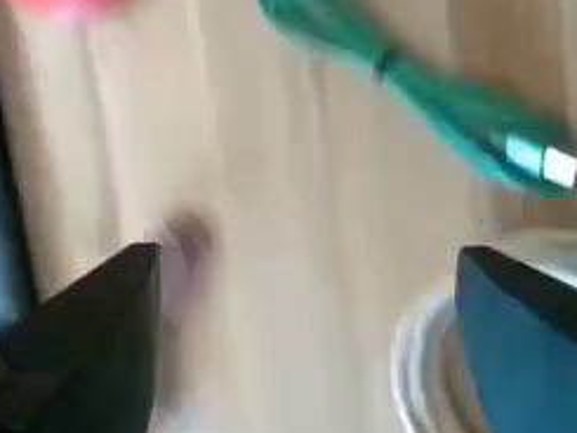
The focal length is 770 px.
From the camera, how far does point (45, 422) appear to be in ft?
0.206

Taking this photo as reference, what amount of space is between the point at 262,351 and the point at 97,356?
357mm

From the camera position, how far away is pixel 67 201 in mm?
492

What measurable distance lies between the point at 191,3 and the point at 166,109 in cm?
6.2

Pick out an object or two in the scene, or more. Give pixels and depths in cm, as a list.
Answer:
- white coil (441, 401): 36.6 cm

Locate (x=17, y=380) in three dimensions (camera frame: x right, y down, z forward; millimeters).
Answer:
(-24, 15, 68)

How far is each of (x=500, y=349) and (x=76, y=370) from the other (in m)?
0.052

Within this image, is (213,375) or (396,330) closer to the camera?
(396,330)

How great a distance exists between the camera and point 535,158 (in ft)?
0.967

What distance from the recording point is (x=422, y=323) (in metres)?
0.362

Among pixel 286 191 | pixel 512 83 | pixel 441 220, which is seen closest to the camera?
pixel 512 83

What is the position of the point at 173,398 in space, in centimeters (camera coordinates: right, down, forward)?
(-7.3, 11.4, 48.3)

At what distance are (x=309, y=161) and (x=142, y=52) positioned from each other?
12.1cm

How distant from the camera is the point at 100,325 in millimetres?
79

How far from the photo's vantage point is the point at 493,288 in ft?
0.312

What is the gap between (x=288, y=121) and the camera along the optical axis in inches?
14.76

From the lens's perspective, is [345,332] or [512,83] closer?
[512,83]

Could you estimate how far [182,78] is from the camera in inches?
15.99
